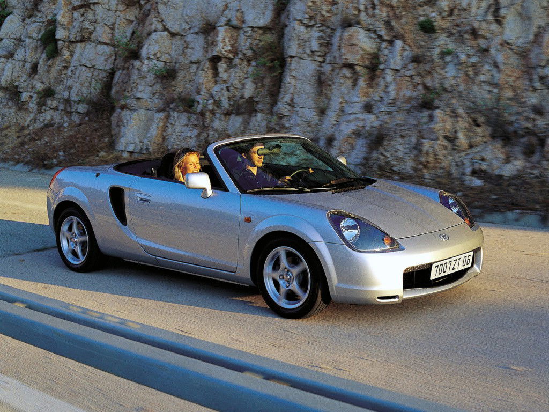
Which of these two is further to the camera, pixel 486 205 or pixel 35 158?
pixel 35 158

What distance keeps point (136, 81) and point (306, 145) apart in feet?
34.8

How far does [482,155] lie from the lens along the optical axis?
1002 centimetres

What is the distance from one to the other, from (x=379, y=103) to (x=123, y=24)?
878cm

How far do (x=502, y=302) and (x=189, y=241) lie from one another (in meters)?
2.40

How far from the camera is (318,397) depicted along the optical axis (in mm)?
1732

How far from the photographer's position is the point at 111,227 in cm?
595

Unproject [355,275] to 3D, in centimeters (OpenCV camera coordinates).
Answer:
(53, 45, 442)

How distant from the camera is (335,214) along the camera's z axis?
4.63 metres

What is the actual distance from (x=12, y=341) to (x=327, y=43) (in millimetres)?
9775

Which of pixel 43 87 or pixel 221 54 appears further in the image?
pixel 43 87

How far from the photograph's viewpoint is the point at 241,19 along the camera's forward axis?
14.4 m

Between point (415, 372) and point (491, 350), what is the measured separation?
61 centimetres

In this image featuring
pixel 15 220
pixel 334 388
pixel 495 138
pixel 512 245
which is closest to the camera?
pixel 334 388

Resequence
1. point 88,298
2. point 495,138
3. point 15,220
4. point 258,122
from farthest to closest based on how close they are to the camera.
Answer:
point 258,122, point 495,138, point 15,220, point 88,298

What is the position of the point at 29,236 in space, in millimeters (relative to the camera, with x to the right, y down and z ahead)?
(-2790, 345, 7699)

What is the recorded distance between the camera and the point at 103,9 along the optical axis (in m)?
17.9

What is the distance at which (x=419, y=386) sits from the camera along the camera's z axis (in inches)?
136

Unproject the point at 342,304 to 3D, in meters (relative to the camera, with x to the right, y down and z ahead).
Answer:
(0.51, 0.73, 5.02)

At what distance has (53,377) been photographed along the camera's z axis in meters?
3.62

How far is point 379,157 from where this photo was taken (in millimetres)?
10891

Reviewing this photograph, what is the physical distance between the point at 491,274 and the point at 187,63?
36.5ft

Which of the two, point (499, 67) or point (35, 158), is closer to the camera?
point (499, 67)
